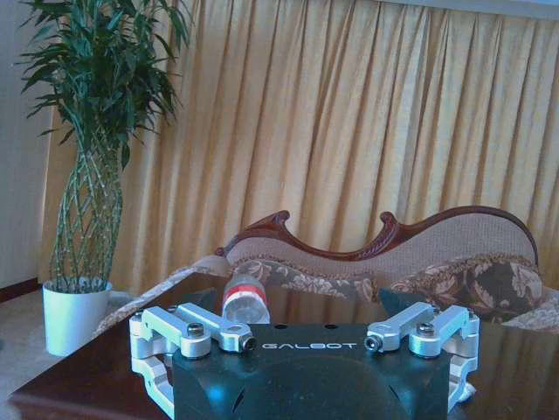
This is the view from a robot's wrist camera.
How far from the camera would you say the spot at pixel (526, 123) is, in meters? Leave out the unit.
2.28

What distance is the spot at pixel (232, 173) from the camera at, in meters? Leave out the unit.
2.42

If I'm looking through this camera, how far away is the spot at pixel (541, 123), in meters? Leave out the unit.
2.27

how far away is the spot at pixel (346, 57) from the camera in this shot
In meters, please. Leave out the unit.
2.33

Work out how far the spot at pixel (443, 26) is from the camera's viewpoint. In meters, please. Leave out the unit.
2.29

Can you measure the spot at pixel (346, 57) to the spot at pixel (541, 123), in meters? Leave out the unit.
1.37

